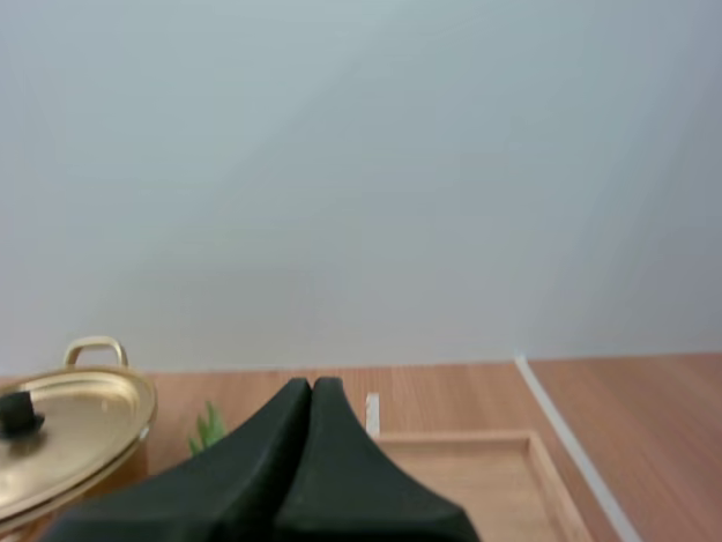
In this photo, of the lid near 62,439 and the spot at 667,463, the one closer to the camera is the lid near 62,439.
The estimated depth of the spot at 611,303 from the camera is 47.2 centimeters.
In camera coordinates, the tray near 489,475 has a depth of 32.6 centimeters.
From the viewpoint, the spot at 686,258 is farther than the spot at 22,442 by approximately 16.4 centimeters.
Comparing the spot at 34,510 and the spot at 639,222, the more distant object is the spot at 639,222.
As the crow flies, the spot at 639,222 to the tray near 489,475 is 29.3 centimeters.
